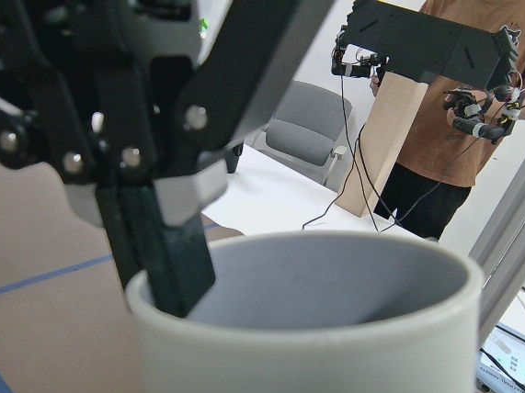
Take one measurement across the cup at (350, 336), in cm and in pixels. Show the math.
Physical size: about 8.9 cm
Edges: (138, 336), (475, 336)
Apparent size = 475 - 138 = 337 px
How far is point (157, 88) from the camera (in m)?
0.111
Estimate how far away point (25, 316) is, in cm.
44.0
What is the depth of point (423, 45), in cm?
104.3
